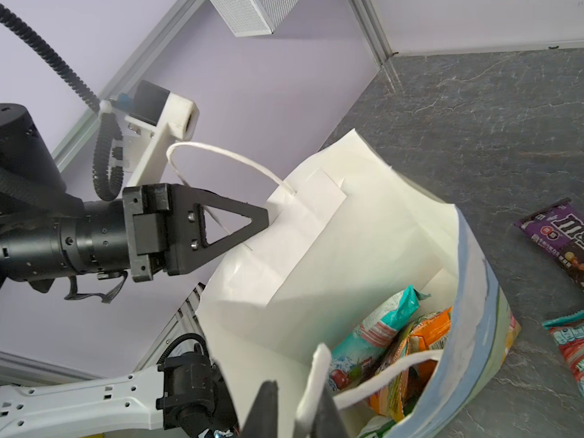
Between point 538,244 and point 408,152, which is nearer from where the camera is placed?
point 538,244

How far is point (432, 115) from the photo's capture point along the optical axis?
584mm

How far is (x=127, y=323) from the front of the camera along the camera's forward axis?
690 millimetres

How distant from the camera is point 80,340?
25.53 inches

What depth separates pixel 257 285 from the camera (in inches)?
10.04

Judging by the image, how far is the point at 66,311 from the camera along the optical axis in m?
0.617

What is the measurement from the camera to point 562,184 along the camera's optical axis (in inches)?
15.43

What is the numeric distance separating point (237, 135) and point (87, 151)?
278 millimetres

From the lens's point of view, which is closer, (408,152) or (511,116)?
(511,116)

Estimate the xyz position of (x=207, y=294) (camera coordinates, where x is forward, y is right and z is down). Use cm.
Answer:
(24.8, -6.9, 5.8)

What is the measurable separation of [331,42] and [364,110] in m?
0.163

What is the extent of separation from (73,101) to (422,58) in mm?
695

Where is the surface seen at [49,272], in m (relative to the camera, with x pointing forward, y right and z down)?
(0.223, -0.179, 0.037)

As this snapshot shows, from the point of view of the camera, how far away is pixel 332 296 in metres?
0.292

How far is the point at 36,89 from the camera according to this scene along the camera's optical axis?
1.576 ft

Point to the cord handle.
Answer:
[311,386]

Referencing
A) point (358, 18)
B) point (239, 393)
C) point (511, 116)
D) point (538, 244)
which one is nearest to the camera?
point (239, 393)

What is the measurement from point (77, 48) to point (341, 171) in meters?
0.502
